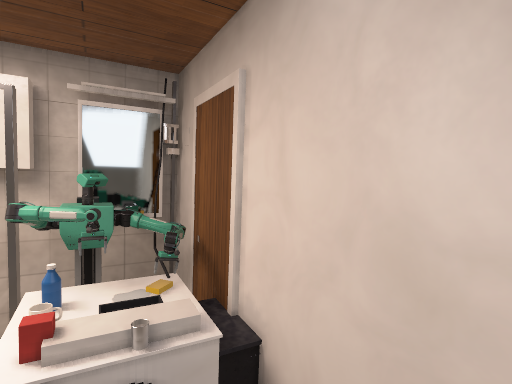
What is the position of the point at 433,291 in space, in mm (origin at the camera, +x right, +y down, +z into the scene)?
(451, 253, 755)

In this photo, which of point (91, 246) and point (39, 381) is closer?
point (39, 381)

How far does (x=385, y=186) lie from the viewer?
0.88 m

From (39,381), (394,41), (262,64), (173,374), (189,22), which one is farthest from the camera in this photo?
(189,22)

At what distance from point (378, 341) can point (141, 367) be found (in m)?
0.88

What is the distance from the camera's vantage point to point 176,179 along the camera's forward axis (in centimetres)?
309.4

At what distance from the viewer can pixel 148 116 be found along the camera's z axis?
2.81m

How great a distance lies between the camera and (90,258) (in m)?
2.22

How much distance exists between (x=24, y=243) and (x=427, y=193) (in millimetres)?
3017

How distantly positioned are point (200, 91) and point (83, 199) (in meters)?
1.19

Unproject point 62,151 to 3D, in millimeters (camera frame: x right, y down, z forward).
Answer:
(-1695, -355, 2601)

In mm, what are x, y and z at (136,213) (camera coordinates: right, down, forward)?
(-873, 157, 2170)

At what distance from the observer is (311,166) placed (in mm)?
1178

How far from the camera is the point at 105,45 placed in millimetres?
2363

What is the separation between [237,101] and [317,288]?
1087 millimetres

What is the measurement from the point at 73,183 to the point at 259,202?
1995 mm

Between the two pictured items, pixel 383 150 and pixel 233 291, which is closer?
pixel 383 150

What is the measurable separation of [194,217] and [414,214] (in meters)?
1.88

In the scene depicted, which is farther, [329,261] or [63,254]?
[63,254]

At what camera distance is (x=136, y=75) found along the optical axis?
283.3 cm

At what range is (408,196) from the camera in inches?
32.05

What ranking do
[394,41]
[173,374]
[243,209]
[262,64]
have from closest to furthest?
[394,41] < [173,374] < [262,64] < [243,209]

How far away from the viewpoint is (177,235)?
178.1 centimetres
